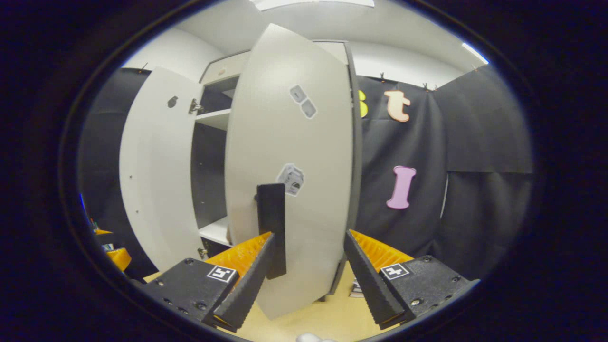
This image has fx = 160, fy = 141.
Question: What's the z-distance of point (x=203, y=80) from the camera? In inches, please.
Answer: 14.3 in

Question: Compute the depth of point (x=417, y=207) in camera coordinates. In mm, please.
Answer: 764 mm

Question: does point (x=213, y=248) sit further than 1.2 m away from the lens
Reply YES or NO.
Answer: NO

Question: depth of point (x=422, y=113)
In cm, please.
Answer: 74.1 cm

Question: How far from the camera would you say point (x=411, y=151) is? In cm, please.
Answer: 78.2 cm

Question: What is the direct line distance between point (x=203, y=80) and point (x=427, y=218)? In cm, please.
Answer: 148.3 cm

